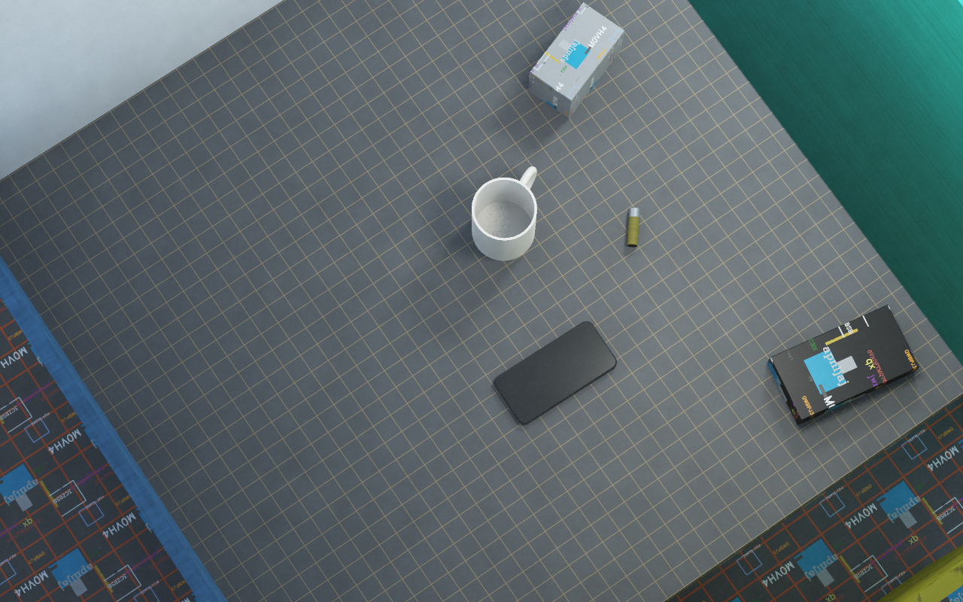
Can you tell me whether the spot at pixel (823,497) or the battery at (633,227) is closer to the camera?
battery at (633,227)
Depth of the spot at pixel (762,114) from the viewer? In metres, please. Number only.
2.94
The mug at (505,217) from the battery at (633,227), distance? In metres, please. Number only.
0.17
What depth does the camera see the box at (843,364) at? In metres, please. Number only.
2.82
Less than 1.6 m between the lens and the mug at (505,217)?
No
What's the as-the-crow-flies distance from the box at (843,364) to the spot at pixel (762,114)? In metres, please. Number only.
0.36
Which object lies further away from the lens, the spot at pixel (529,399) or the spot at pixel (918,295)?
spot at pixel (918,295)
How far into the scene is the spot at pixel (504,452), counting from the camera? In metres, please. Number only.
2.83
